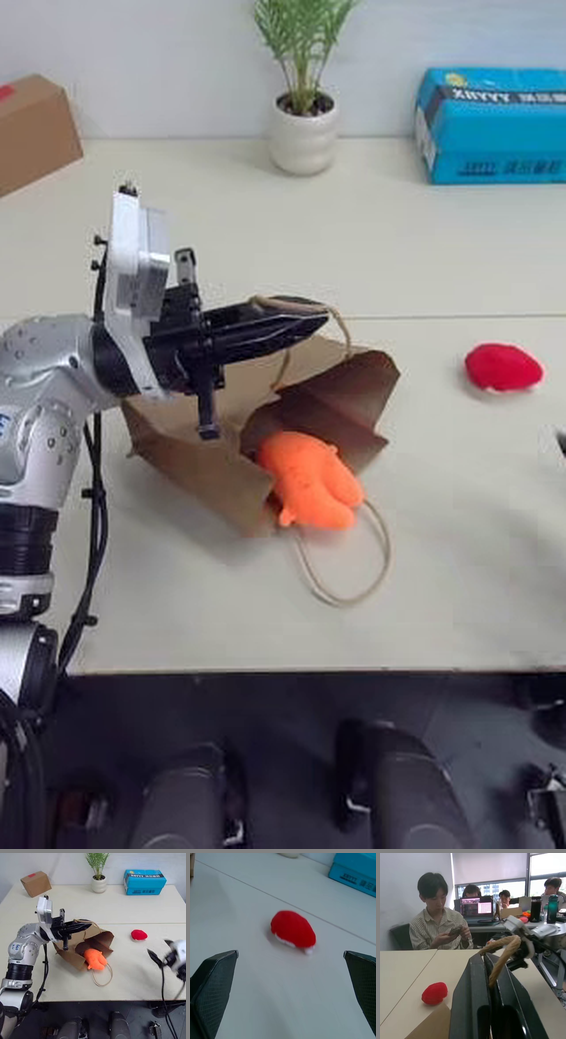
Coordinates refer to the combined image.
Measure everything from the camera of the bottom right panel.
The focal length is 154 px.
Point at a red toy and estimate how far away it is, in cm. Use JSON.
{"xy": [434, 993], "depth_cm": 41.2}
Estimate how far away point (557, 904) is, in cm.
111.4
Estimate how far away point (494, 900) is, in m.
1.493
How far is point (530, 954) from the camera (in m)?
0.351
